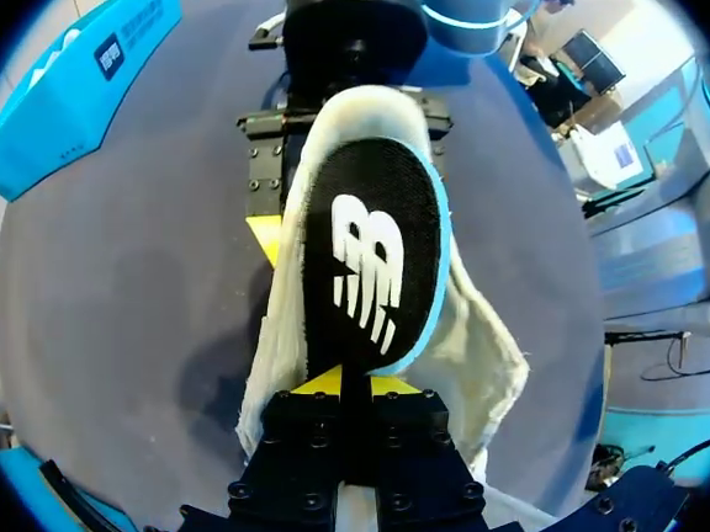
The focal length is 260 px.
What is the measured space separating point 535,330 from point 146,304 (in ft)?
1.150

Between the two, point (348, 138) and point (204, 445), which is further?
point (204, 445)

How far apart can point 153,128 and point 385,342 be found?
29.6cm

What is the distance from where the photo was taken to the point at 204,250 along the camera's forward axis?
0.564ft

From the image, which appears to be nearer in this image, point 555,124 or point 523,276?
point 523,276

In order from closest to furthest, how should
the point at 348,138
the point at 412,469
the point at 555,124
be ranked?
1. the point at 412,469
2. the point at 348,138
3. the point at 555,124

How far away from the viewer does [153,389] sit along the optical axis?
0.139 metres

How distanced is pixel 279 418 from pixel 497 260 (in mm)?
222

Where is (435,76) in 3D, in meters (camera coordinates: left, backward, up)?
(-0.107, -0.269, 0.253)

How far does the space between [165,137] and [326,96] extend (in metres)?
0.178

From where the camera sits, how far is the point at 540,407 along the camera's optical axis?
195 mm

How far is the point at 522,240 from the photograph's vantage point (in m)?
0.230

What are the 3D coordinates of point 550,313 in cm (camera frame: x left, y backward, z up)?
(-21.0, -22.0, -5.1)

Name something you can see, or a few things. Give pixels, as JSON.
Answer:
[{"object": "insole", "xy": [366, 262]}]

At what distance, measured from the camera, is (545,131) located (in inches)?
11.86

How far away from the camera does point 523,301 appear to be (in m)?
0.215

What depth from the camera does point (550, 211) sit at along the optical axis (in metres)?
0.254

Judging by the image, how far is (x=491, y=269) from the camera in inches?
8.45
